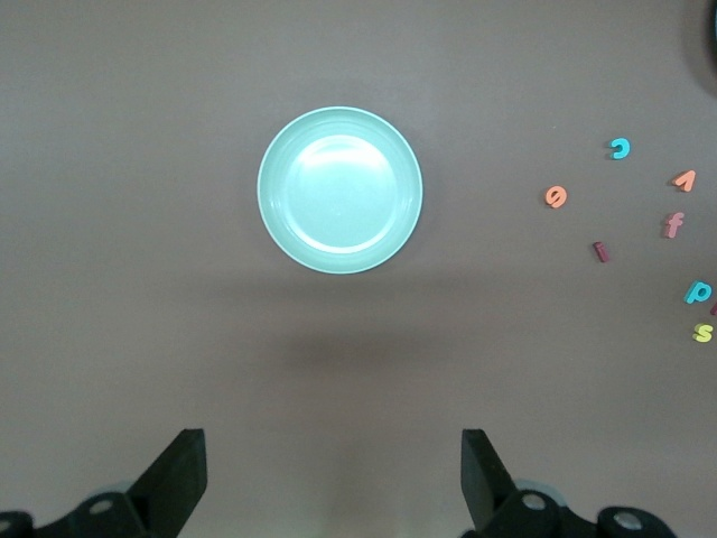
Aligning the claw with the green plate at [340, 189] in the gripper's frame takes 18 millimetres to the left and 132 millimetres up.
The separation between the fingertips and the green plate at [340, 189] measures 406 millimetres.
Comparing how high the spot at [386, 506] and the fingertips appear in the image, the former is lower.
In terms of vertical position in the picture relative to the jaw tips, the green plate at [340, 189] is further up.
